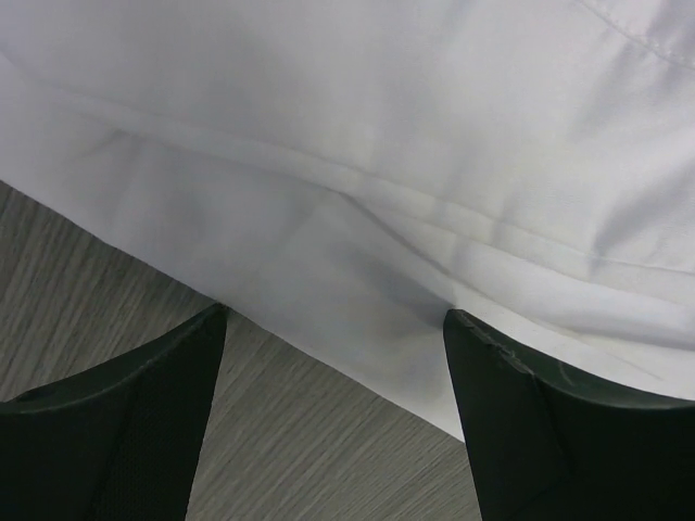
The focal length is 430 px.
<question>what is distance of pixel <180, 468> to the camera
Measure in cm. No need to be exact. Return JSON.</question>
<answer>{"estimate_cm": 11}</answer>
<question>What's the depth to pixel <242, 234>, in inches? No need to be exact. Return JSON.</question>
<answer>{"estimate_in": 5}</answer>
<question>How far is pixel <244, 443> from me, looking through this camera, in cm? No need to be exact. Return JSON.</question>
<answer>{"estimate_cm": 18}</answer>
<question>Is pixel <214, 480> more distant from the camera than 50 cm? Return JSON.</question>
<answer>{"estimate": false}</answer>
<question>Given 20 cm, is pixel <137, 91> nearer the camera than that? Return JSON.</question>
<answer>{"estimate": true}</answer>
